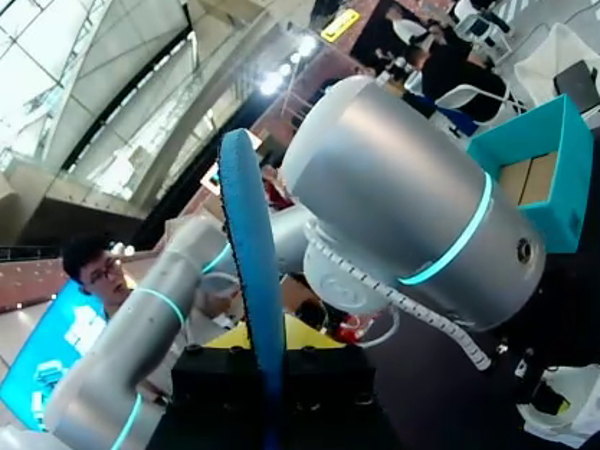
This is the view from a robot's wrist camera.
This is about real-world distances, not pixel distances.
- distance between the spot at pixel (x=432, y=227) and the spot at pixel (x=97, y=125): 20.6 feet
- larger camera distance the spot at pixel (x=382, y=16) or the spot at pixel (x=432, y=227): the spot at pixel (x=382, y=16)
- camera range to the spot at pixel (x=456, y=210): 0.5 feet
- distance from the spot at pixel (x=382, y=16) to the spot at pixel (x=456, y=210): 21.8 feet
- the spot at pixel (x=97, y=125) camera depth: 15.3 feet
